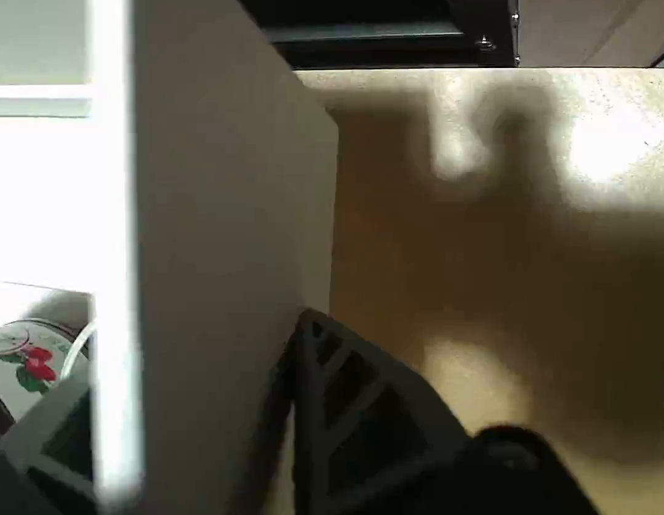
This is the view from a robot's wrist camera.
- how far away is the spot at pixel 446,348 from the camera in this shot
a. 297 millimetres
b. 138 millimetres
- a
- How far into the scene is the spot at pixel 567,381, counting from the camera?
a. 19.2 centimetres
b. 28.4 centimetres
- b
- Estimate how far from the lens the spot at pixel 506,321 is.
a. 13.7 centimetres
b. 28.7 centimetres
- b
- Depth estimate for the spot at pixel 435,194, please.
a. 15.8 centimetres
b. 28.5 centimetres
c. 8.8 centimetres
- b
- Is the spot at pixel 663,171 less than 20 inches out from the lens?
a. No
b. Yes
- b
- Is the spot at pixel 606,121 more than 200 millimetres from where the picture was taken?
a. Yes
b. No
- a
